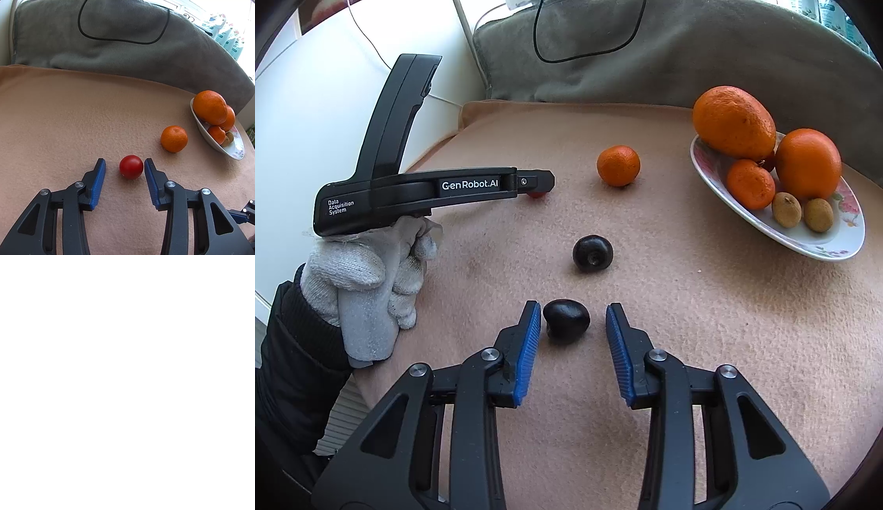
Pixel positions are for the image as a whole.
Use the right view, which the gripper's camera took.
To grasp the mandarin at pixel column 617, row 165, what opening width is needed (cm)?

3.6 centimetres

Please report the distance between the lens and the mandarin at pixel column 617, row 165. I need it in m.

0.181 metres

